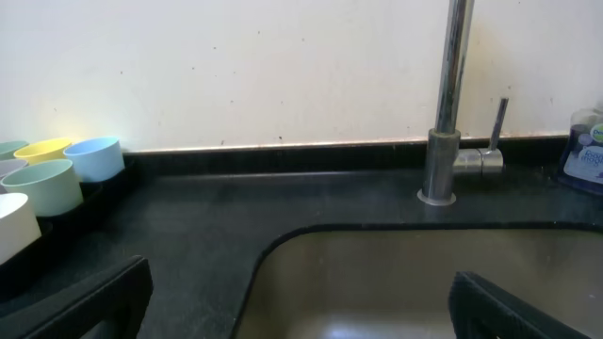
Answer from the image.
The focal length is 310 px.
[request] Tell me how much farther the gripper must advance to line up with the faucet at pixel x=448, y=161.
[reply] 0.280 m
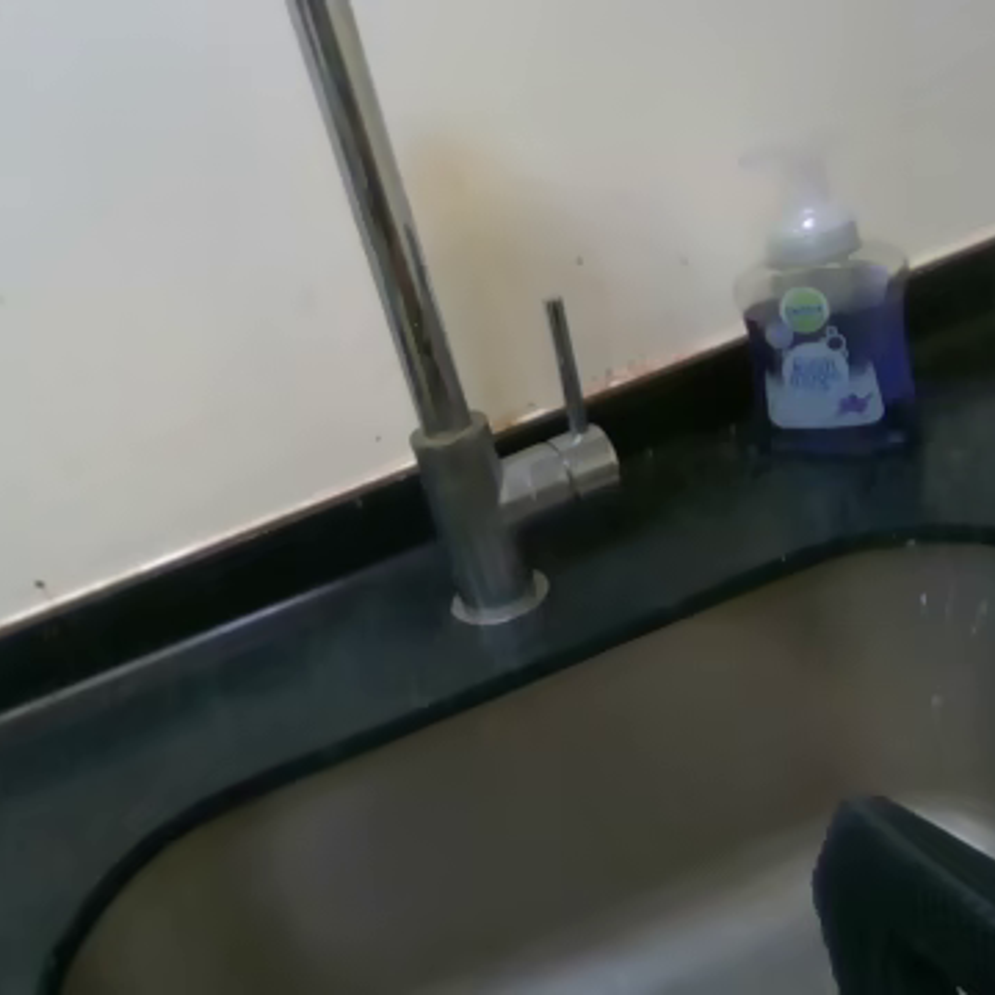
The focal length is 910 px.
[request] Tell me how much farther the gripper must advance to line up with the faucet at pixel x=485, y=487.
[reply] 0.303 m
